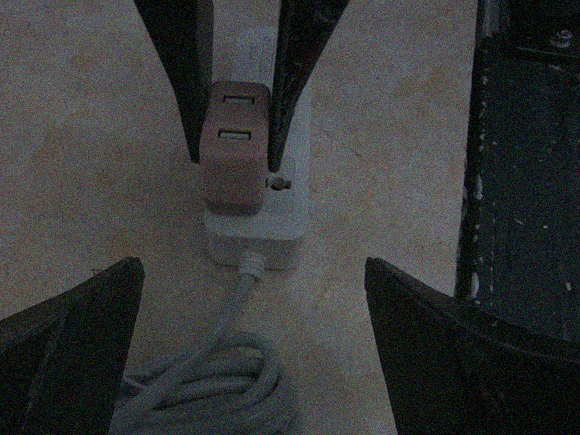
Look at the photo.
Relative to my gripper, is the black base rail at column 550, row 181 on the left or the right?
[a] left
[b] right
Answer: [b] right
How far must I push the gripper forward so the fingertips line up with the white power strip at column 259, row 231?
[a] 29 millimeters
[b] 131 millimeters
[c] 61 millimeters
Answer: [a] 29 millimeters
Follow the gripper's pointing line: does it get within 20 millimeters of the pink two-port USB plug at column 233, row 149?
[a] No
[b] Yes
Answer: [a] No
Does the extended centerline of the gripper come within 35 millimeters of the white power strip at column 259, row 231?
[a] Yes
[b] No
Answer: [a] Yes
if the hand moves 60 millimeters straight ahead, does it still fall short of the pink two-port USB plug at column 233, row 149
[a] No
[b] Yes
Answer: [a] No
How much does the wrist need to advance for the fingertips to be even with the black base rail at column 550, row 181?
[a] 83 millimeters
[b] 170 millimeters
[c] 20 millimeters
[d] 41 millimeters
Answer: [a] 83 millimeters
